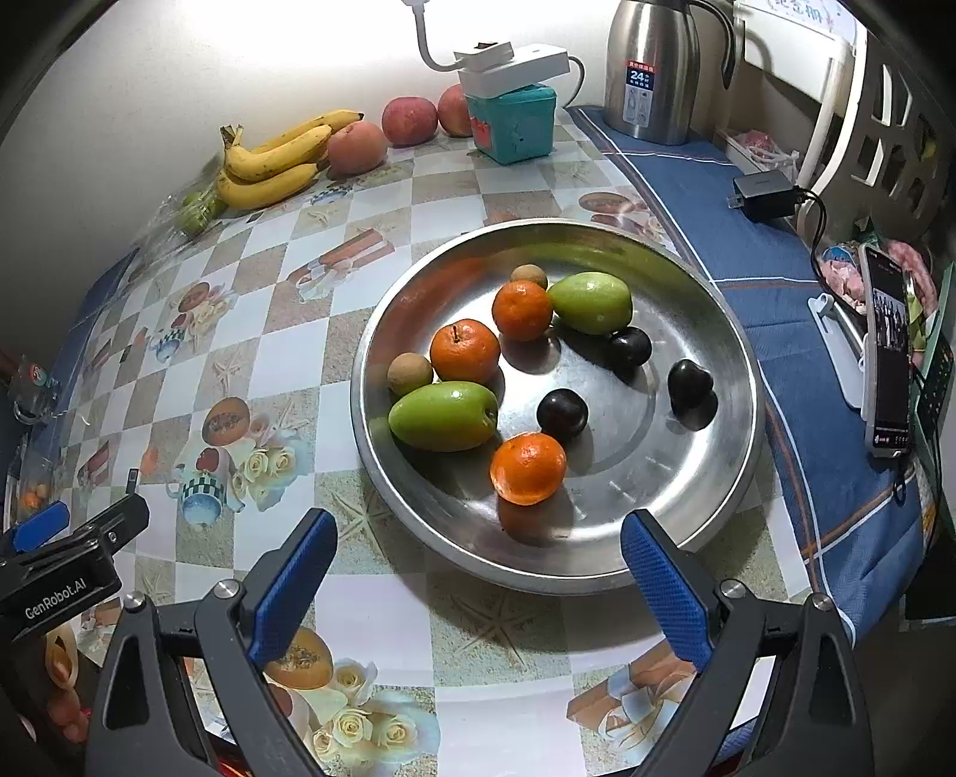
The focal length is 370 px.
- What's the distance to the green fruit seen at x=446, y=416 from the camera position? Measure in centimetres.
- Approximately 18.1 centimetres
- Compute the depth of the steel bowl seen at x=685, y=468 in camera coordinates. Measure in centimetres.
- Approximately 18.1 centimetres
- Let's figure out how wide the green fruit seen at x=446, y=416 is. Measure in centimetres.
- Approximately 3.5 centimetres
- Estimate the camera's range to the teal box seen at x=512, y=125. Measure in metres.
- Approximately 0.288 metres
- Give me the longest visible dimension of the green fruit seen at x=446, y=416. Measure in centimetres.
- Approximately 5.7 centimetres
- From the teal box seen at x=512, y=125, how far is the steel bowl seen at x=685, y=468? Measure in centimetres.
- Approximately 34.9 centimetres
